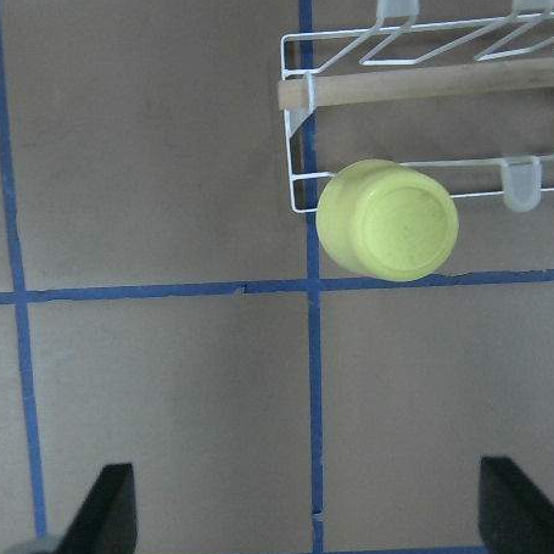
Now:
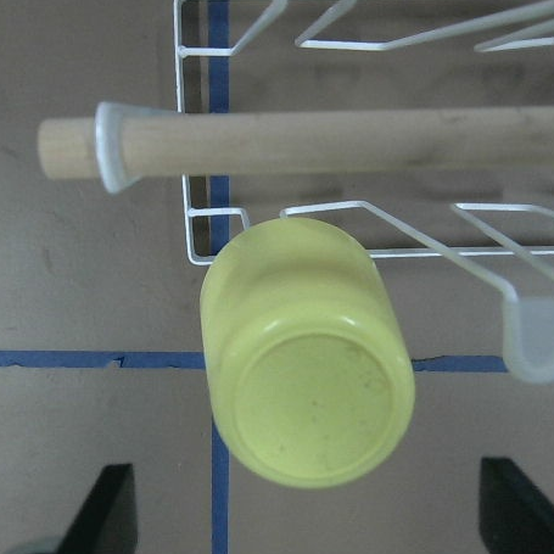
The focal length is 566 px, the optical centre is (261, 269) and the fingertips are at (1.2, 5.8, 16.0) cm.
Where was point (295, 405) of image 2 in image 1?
[395, 230]
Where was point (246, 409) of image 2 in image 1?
[369, 231]
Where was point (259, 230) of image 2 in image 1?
[354, 165]
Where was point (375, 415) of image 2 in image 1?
[438, 232]
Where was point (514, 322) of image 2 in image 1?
[507, 178]
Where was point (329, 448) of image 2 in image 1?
[415, 253]
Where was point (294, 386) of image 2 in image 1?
[394, 218]
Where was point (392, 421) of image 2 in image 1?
[447, 234]
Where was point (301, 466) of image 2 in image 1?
[400, 263]
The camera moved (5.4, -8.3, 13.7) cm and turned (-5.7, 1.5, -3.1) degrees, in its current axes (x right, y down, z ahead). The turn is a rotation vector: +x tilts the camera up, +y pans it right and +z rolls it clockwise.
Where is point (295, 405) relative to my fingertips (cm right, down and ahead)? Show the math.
Same point in image 1: (395, 230)
Lens distortion: small
Without the rotation = (395, 230) rotated by (5.7, -1.5, 3.1) degrees = (384, 180)
Parallax in y = 180 − 405 = -225 px
Pixels from centre = 180 − 269 = -89 px
Depth = (focal length × move down − pixels from centre × move ahead) / parallax = (566 × (-8.3) − (-89) × 13.7) / (-225) = (-4697.8 − (-1219.3)) / (-225) = -3478.5 / (-225) = 15.5 cm
Right of the camera = (x − centre x) × depth / focal length = (295 − 261) × 15.5 / 566 = 0.9 cm
Down from the camera = (y − centre y) × depth / focal length = (405 − 269) × 15.5 / 566 = 3.7 cm
From the fingertips = (right, down, depth) − fingertips = (0.9, 3.7, 15.5) − (1.2, 5.8, 16.0) = (-0.3, -2.1, -0.5) cm
If I closed now, would that point be between the fingertips? no
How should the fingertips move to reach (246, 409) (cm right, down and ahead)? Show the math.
Same point in image 1: (369, 231)
Lens distortion: small
Without the rotation = (369, 231) rotated by (5.7, -1.5, 3.1) degrees = (358, 180)
Parallax in y = 180 − 409 = -229 px
Pixels from centre = 180 − 269 = -89 px
Depth = (focal length × move down − pixels from centre × move ahead) / parallax = (566 × (-8.3) − (-89) × 13.7) / (-229) = (-4697.8 − (-1219.3)) / (-229) = -3478.5 / (-229) = 15.2 cm
Right of the camera = (x − centre x) × depth / focal length = (246 − 261) × 15.2 / 566 = -0.4 cm
Down from the camera = (y − centre y) × depth / focal length = (409 − 269) × 15.2 / 566 = 3.8 cm
From the fingertips = (right, down, depth) − fingertips = (-0.4, 3.8, 15.2) − (1.2, 5.8, 16.0) = (-1.6, -2.0, -0.8) cm
If I closed now, would that point be between the fingertips? no
